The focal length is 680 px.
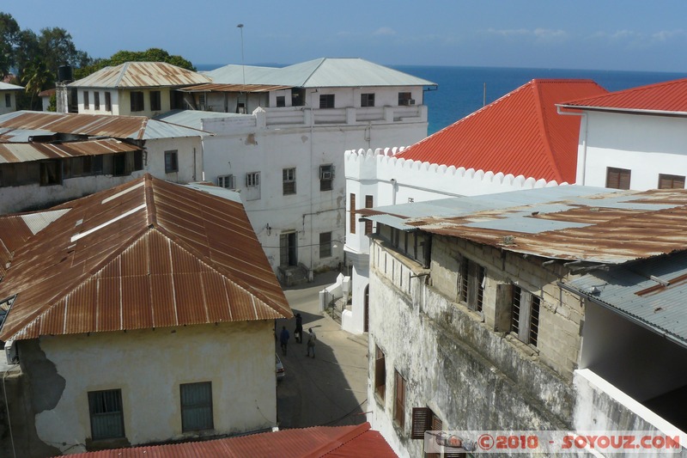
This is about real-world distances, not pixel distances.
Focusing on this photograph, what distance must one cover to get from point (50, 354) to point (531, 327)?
1029 cm

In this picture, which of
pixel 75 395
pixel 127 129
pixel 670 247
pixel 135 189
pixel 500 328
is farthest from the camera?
pixel 127 129

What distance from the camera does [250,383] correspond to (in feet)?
53.7

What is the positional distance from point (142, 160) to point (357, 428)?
21.7 m

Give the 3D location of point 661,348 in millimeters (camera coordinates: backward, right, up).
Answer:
(-11594, 5387, -2021)

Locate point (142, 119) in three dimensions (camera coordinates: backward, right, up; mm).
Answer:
(-33250, -9737, 5296)

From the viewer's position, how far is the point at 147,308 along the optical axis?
15.5 metres

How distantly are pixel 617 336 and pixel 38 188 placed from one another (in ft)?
72.0

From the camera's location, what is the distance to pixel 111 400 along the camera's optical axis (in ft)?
51.3

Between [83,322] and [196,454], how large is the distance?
5669mm

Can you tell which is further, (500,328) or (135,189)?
(135,189)

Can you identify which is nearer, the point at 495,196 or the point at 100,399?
the point at 100,399

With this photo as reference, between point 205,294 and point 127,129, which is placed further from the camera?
point 127,129

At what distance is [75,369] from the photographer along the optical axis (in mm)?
15242

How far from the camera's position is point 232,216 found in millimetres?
24250

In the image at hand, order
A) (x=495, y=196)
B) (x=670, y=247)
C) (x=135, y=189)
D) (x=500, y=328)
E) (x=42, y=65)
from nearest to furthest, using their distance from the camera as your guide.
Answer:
(x=670, y=247) → (x=500, y=328) → (x=495, y=196) → (x=135, y=189) → (x=42, y=65)

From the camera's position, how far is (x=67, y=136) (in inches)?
1298

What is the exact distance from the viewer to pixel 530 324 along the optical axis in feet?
38.4

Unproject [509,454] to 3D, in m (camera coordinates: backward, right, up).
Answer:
(-11.83, 2.87, -3.90)

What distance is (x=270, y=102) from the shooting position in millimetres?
40312

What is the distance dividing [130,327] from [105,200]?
1068 cm

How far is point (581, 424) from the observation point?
9945mm

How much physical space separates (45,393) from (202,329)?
3665 mm
